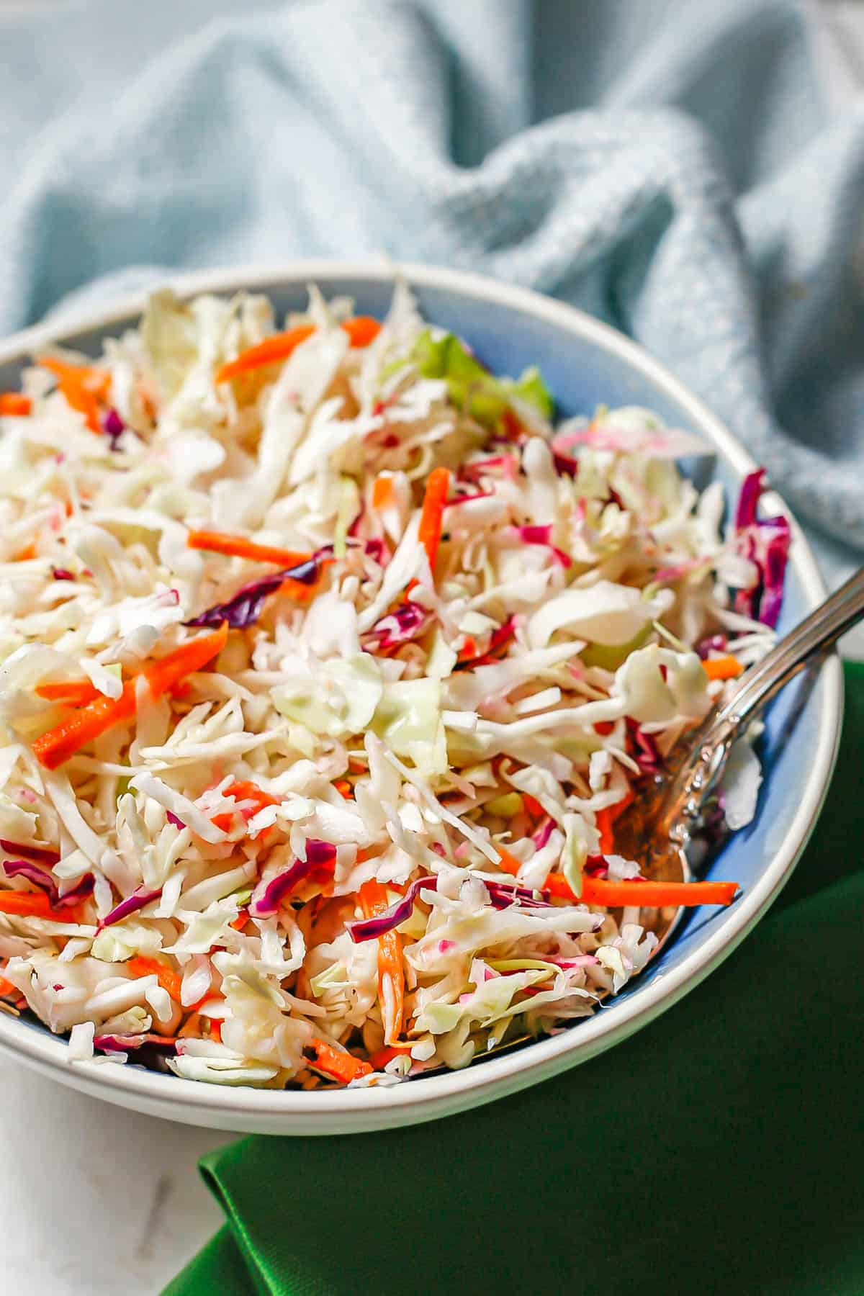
Work out how far the shredded carrot at pixel (628, 891) is from the camera's viewpoint. Measure in centimetres. Just the number.
36
Guess how far the shredded red cabbage at pixel (760, 552) is from the lens. Measure in centimetres. Just the number.
41
Checking: how far is point (253, 882) from my camera right now, in centimetres? Just the number.
36
For this image, determine the depth of point (326, 740). Measure in centimetres. Just the number.
37
